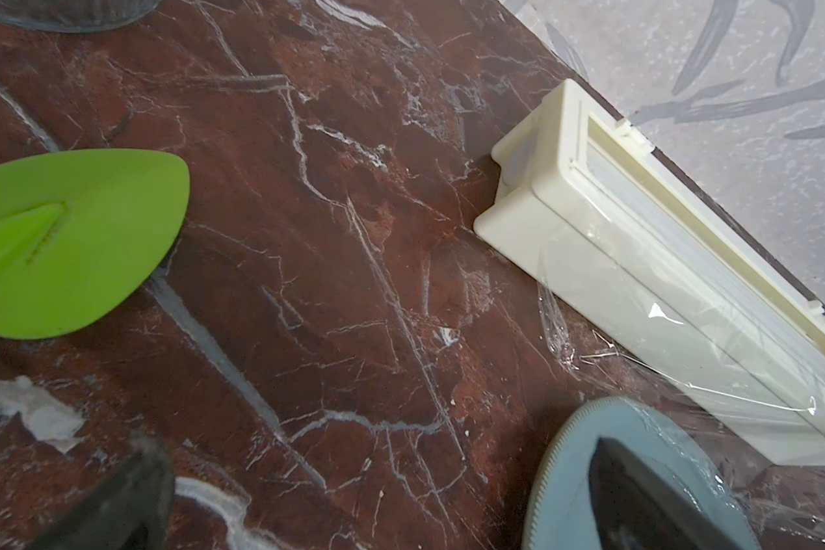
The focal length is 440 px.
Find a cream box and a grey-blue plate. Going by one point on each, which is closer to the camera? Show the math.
Cream box: at (567, 206), depth ~ 24.4 cm
Grey-blue plate: at (562, 510), depth ~ 21.9 cm
Compare the depths: 21.9 < 24.4
Answer: grey-blue plate
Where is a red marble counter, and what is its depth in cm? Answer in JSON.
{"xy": [298, 233], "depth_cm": 22.5}
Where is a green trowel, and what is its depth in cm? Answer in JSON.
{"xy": [40, 248], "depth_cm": 14.2}
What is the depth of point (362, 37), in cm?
31.8
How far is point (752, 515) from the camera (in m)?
0.325
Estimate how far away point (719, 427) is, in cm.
35.1
